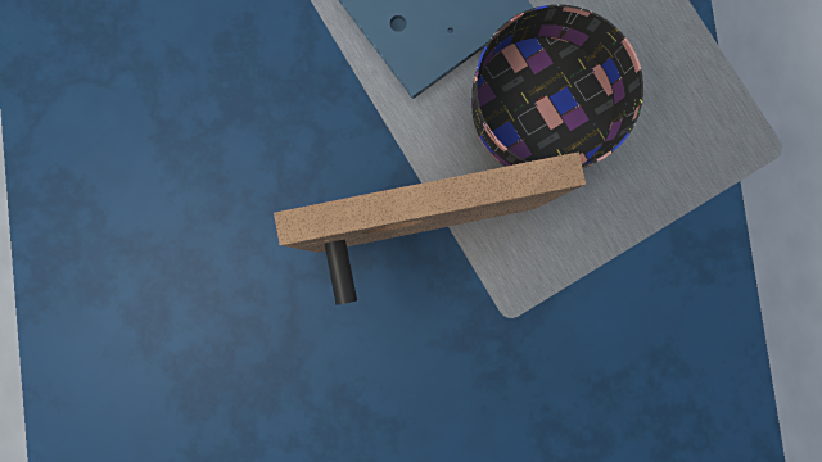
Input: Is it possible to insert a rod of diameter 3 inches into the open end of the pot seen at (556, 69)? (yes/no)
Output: yes
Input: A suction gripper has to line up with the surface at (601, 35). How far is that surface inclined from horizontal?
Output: 88 degrees
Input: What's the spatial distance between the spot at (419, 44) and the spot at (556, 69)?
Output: 5 inches
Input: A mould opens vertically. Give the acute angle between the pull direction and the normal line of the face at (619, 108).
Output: 84 degrees
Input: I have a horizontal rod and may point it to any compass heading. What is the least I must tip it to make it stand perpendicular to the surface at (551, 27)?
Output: 5 degrees
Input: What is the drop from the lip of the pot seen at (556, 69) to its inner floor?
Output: 2 inches
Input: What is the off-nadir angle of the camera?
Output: 4 degrees
